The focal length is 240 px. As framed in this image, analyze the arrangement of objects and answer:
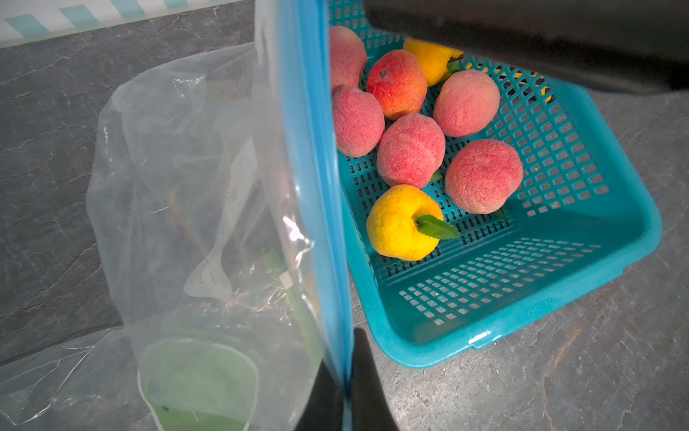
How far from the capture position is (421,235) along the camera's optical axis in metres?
0.22

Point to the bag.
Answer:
(179, 187)

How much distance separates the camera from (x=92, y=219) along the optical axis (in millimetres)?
256

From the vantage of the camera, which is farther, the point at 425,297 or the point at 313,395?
the point at 425,297

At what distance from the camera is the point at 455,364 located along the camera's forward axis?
0.844ft

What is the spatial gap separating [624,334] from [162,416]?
500mm

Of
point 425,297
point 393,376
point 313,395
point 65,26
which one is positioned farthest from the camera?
point 65,26

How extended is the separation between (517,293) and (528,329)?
0.14 metres

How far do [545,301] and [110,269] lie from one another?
394mm

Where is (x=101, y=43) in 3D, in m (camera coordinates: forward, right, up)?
(0.310, -0.316, 0.199)

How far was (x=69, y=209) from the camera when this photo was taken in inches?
10.14

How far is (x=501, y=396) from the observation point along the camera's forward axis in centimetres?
25.4

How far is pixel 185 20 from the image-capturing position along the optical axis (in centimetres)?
33.1

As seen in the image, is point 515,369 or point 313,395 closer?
point 313,395

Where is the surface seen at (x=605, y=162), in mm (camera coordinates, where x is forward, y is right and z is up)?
(225, 242, 40)

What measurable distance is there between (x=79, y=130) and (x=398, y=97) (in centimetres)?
36.9

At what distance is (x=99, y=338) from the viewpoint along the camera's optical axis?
9.13 inches

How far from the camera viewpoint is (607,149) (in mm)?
223
